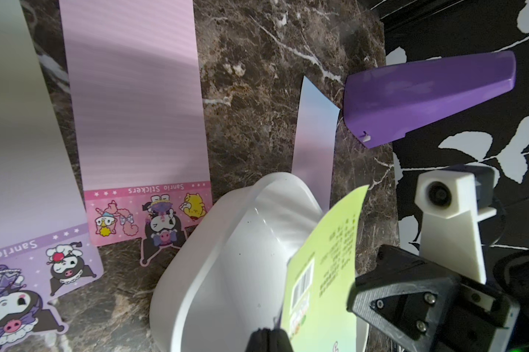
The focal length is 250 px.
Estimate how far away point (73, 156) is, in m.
0.154
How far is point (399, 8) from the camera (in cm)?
54.4
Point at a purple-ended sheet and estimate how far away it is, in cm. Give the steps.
Pixel: (127, 26)
Edges: (75, 128), (202, 116)
Size in pixels = sqrt((202 - 75)**2 + (128 - 116)**2) = 128 px
Real size ~ 9.3 cm
Distance from the camera = focal length * real size / size in pixels = 250 * 9.3 / 128 = 18.2 cm
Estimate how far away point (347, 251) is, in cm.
15.3
